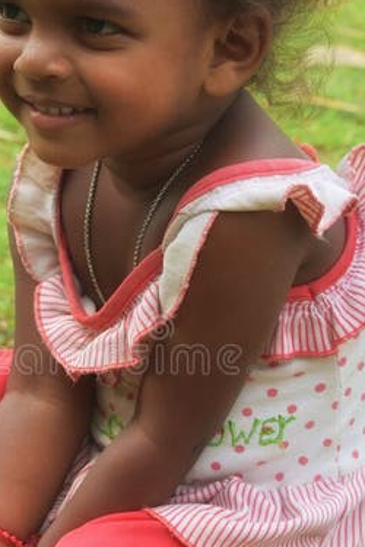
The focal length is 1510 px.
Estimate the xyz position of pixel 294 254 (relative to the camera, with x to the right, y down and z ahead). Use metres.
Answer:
(0.14, -0.02, 1.98)

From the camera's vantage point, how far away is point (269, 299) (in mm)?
1970

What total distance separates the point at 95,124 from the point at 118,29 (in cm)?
13

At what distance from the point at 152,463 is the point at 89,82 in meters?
0.52

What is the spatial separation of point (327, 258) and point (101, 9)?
1.65 ft

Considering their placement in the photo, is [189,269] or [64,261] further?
[64,261]

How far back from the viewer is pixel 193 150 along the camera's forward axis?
2089 mm

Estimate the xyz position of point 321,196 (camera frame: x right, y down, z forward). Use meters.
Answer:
(0.18, -0.10, 1.95)

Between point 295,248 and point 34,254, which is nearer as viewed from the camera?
point 295,248

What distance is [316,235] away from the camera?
197 centimetres

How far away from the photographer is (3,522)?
7.22 ft

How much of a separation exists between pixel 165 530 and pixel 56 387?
346 mm

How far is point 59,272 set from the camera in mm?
2324

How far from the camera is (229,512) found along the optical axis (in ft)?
6.65

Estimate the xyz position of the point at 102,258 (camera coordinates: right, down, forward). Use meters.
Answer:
(-0.12, -0.02, 2.24)

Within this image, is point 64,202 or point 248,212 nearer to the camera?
point 248,212

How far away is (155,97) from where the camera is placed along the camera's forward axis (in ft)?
6.28

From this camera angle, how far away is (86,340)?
86.6 inches

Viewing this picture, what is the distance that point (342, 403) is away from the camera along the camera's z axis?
2146 millimetres

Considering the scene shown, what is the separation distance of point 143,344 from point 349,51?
10.9 feet

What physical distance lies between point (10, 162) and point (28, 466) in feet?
7.14
